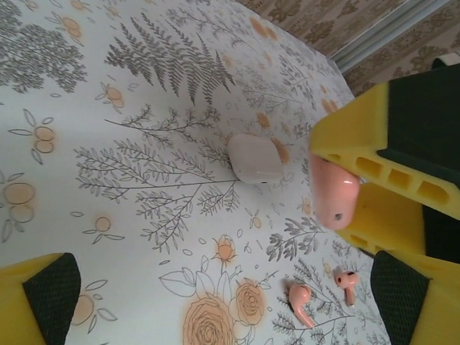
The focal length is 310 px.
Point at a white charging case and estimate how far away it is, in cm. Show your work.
Pixel: (254, 157)
Opposite edges: (253, 135), (257, 183)
Span in pixels = √((257 - 253)² + (183 - 135)²) = 48 px
Physical span ≈ 4.3 cm
Depth = focal length × physical span / span in pixels = 310 × 4.3 / 48 = 27.8 cm
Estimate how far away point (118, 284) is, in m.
0.16
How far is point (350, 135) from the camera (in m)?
0.13
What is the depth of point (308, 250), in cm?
29.4
